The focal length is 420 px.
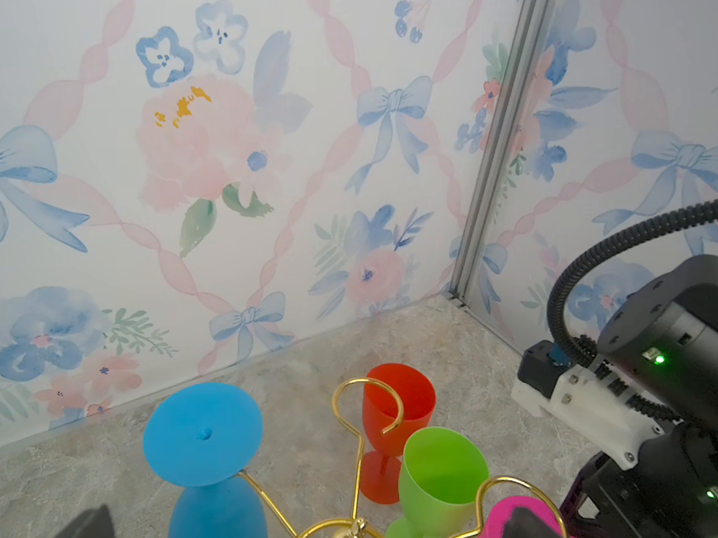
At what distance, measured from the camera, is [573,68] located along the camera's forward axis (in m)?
0.719

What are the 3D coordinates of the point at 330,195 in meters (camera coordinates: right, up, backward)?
(-0.052, 0.110, -0.693)

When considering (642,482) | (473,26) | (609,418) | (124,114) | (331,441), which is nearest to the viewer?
(642,482)

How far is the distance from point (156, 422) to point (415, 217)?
64.5 centimetres

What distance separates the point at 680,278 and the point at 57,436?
0.718m

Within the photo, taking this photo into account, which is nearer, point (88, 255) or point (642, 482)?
point (642, 482)

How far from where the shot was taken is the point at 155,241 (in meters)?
0.556

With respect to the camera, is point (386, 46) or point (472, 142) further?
point (472, 142)

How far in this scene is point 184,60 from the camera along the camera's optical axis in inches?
19.11

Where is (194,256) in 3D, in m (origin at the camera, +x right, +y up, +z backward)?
(-0.249, 0.016, -0.600)

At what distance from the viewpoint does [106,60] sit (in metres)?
0.440

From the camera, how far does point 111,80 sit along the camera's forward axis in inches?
17.68

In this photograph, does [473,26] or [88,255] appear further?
[473,26]

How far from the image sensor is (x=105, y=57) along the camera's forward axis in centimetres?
43.8

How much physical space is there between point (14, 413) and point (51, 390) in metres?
0.056

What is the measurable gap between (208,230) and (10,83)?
0.271 m

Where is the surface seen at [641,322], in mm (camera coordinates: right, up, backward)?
(147, -27, -242)

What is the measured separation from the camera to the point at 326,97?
61.3cm

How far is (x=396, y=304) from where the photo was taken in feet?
3.003

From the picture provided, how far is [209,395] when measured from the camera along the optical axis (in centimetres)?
27.9

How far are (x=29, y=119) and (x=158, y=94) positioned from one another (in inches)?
5.49

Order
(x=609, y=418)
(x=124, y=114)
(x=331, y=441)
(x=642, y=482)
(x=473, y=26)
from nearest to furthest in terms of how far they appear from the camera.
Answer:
(x=642, y=482) < (x=609, y=418) < (x=124, y=114) < (x=331, y=441) < (x=473, y=26)

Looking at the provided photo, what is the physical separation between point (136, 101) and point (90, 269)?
21.5 cm
